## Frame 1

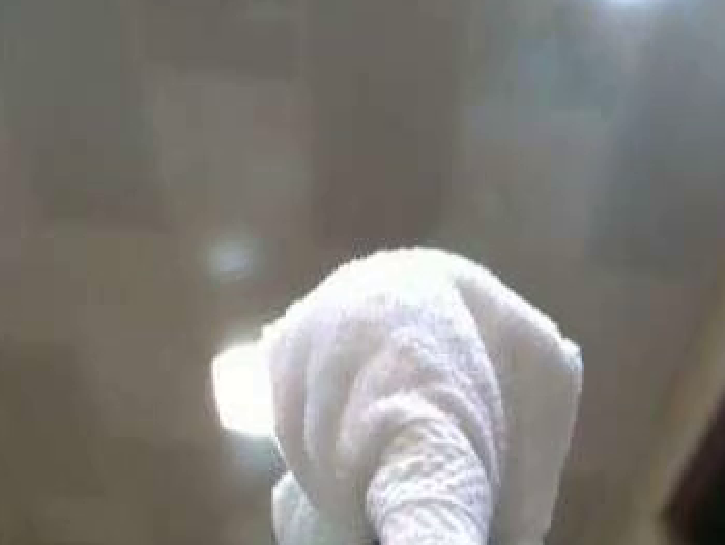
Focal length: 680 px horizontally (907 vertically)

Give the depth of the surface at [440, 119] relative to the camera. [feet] 4.1
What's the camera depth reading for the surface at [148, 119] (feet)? 4.2
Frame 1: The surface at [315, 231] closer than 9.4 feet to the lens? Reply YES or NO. YES
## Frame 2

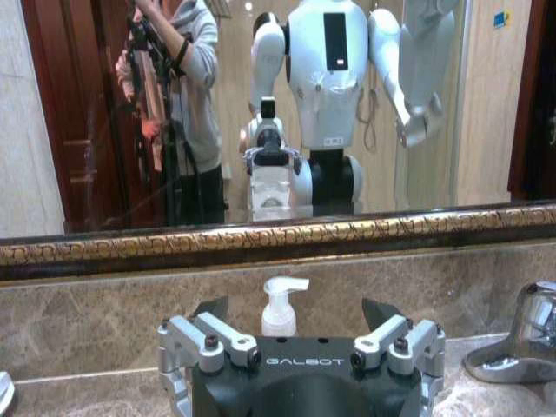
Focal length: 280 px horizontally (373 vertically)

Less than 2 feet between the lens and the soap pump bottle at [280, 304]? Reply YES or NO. YES
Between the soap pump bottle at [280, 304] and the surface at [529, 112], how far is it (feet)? 5.5
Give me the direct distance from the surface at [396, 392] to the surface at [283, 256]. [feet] 0.7
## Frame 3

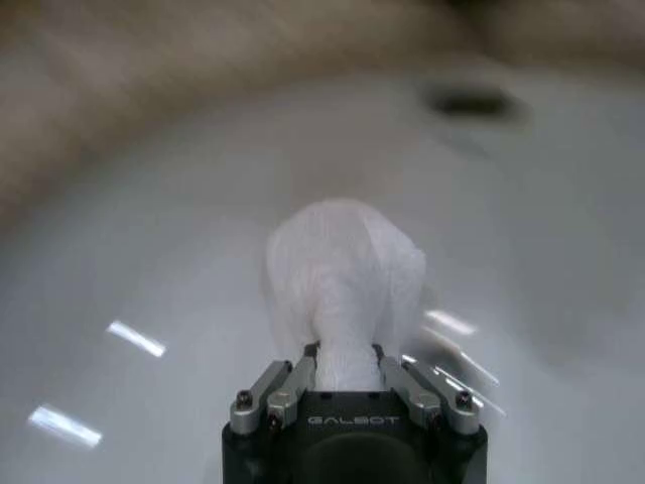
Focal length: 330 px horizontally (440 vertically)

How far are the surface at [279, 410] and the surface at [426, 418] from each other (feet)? 0.2
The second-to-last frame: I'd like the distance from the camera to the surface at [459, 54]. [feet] 5.9
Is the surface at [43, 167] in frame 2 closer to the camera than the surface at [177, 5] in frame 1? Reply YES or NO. YES
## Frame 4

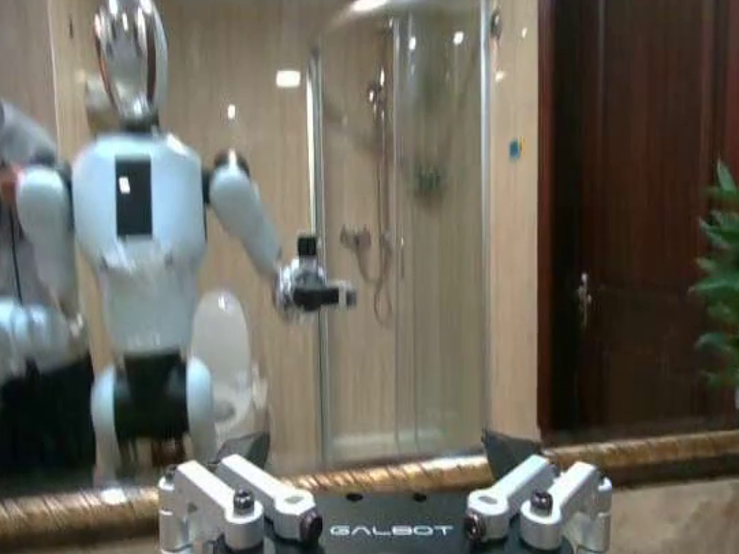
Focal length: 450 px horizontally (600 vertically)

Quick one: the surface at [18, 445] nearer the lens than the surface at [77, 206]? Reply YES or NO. NO
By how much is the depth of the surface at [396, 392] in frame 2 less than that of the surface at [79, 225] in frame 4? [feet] 2.8
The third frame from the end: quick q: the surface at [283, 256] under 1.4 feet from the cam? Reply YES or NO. YES
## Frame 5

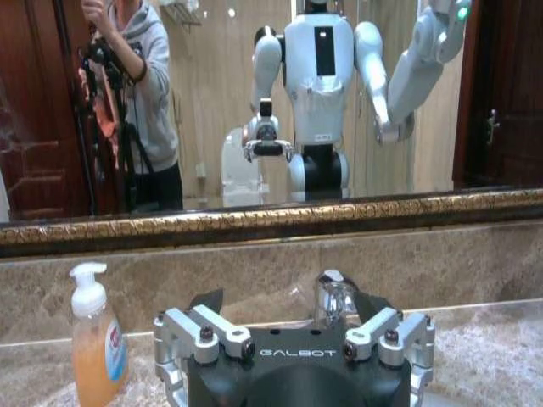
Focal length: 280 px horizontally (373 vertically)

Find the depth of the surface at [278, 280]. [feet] 1.2
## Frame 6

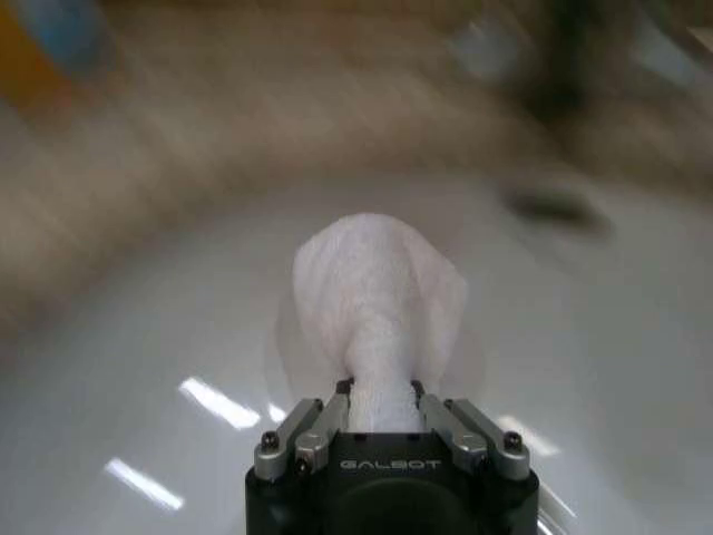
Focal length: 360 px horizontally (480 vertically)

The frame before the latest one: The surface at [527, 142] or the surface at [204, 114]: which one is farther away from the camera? surface at [204, 114]
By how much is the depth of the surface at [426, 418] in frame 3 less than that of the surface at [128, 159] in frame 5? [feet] 2.9
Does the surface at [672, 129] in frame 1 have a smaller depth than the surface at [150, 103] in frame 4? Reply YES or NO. NO
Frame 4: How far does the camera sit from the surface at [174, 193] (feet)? 3.2
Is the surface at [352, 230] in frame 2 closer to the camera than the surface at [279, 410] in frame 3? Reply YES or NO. NO
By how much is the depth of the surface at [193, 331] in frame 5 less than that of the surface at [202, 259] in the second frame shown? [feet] 0.6
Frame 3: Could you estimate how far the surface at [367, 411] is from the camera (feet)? 0.4
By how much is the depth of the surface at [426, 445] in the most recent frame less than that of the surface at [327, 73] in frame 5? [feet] 1.8
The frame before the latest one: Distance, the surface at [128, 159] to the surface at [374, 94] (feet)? 2.7
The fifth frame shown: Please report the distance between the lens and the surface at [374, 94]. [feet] 2.2
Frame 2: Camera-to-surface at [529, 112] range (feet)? 4.4
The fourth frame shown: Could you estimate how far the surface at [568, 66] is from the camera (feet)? 5.1
